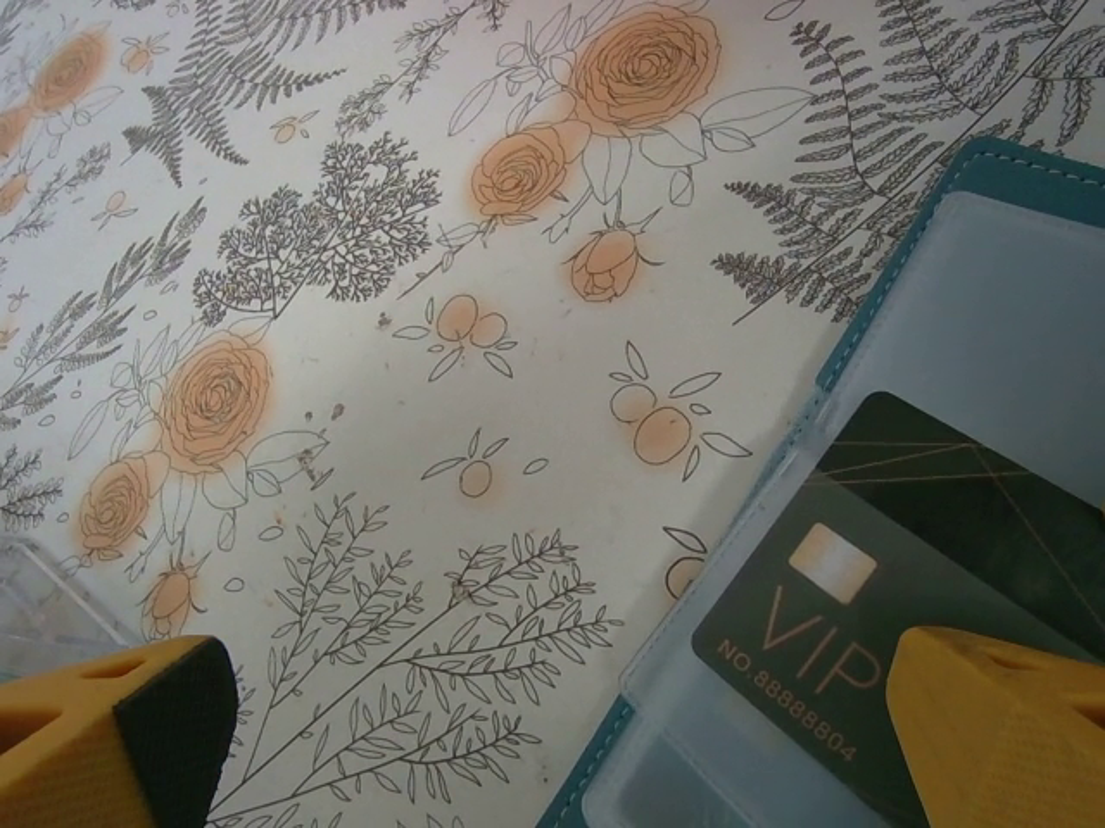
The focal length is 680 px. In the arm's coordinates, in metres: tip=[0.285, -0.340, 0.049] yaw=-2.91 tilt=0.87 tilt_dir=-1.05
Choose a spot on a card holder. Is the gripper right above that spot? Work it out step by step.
Card holder: at (979, 328)
Going straight down, the gripper lands at: (631, 669)
Gap right in the image: about 0.069 m
Gap up in the image: about 0.056 m
Image right, in the arm's axes = (cos(yaw), sin(yaw)) = (cos(-2.91), sin(-2.91)) = (-0.973, -0.230)
Image up, in the arm's axes = (-sin(yaw), cos(yaw)) = (0.230, -0.973)
Move = gap right * image right + gap up * image up = 0.069 * (-0.973, -0.230) + 0.056 * (0.230, -0.973) = (-0.054, -0.070) m
Goal = tip + move = (0.285, -0.340) + (-0.054, -0.070) = (0.231, -0.410) m
Length of the move = sqrt((-0.054)^2 + (-0.070)^2) = 0.088 m
Lined up (within 0.02 m)? 0.088 >= 0.02, so no
